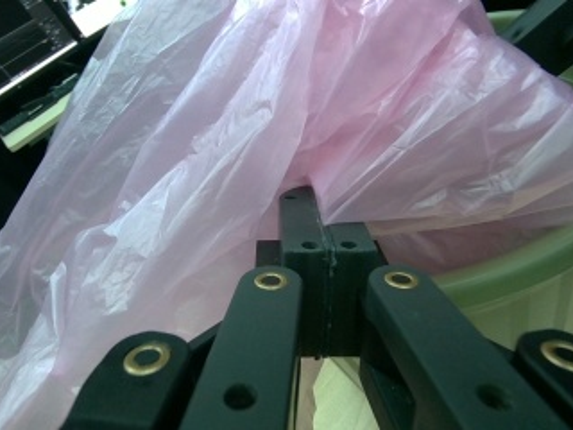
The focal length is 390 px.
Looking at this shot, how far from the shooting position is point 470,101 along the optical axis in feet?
0.33

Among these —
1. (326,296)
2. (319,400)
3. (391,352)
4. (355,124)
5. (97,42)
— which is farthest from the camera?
(97,42)

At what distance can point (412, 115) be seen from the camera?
0.11 meters

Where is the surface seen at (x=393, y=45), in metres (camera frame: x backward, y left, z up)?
(-0.111, -0.030, 0.048)

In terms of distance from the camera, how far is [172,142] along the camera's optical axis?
15.3 centimetres

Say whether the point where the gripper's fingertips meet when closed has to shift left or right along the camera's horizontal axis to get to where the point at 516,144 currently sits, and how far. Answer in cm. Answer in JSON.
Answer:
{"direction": "right", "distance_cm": 5.2}

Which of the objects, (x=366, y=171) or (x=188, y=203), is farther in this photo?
(x=188, y=203)

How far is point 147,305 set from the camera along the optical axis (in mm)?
144

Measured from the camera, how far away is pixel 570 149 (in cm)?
9.8

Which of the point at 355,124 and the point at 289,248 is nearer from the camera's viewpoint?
the point at 289,248

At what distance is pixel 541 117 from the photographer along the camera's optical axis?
0.326ft

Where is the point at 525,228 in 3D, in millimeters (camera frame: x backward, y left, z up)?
(-114, -70, -4)

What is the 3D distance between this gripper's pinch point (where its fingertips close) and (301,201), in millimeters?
14

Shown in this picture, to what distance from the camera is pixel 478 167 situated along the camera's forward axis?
0.341 feet

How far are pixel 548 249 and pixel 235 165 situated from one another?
0.302 ft

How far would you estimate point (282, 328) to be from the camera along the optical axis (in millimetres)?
64

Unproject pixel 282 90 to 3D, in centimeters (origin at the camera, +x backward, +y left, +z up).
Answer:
(-12.0, 0.1, 3.8)

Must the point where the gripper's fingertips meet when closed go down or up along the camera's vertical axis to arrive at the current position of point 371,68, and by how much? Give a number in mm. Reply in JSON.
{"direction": "up", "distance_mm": 50}

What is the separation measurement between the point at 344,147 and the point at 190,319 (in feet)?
0.28

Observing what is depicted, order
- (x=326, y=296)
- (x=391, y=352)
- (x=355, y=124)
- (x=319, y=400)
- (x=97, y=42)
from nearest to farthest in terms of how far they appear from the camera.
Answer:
(x=391, y=352) < (x=326, y=296) < (x=355, y=124) < (x=319, y=400) < (x=97, y=42)

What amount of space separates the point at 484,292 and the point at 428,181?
1.26 inches

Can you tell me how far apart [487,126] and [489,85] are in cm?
1.1

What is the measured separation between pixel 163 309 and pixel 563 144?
0.447 ft

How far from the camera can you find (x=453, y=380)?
53mm

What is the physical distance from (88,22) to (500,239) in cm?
190.3

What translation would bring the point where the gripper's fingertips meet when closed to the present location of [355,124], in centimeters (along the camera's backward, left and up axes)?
(-0.1, -1.2, 3.4)

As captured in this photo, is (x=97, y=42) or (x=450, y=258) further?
(x=97, y=42)
